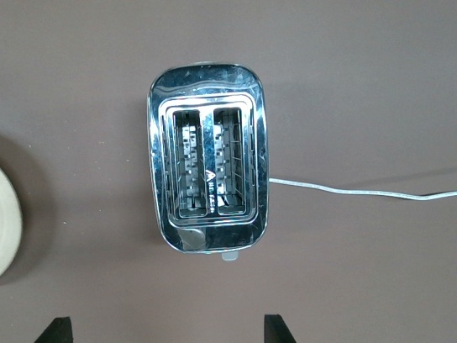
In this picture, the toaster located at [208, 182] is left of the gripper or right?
right
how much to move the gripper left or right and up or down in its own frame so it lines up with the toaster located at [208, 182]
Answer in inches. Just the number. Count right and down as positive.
(1.5, -2.2)
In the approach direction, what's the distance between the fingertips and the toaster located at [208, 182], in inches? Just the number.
11.0
